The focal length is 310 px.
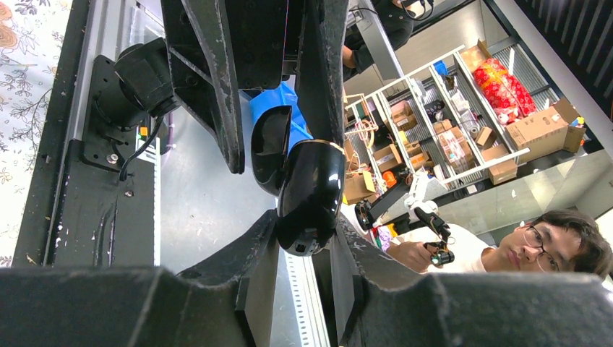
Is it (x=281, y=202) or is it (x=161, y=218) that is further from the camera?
(x=161, y=218)

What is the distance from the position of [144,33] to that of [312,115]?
626 mm

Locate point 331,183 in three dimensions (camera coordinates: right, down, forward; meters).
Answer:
(0.008, 0.002, 0.108)

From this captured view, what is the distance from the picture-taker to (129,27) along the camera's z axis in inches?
22.94

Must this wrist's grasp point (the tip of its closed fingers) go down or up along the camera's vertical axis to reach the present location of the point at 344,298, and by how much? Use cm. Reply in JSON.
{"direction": "down", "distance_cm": 1.7}

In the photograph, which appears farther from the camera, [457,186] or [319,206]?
[457,186]

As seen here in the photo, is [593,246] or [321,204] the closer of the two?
[321,204]

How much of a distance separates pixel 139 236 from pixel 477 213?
4261 mm

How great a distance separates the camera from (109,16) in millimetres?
553

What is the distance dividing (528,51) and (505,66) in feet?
0.929

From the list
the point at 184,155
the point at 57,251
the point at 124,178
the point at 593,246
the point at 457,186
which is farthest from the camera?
the point at 457,186

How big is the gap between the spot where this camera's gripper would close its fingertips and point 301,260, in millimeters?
652

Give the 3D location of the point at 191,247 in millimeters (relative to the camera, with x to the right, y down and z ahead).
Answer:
(-188, 114, 498)

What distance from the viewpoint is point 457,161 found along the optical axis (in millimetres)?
3442

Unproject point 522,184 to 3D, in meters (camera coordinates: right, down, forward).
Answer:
(2.489, 0.091, 3.576)

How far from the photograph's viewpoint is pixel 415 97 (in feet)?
12.922

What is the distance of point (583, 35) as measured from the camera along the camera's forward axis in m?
3.280

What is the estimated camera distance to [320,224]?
11.2 cm

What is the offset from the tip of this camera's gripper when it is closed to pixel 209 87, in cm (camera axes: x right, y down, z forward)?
(-4.8, -6.4, 0.8)

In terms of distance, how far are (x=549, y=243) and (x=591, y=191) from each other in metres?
4.226

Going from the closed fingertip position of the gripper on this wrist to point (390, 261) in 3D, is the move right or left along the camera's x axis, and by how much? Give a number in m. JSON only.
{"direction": "right", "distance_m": 0.025}

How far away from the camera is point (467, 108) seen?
11.734ft

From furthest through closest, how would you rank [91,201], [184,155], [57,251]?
[184,155], [91,201], [57,251]

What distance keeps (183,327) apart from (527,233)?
3.480ft

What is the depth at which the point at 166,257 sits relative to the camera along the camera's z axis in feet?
1.482

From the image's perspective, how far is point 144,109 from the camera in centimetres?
41.0

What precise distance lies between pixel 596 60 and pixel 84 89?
4.502 m
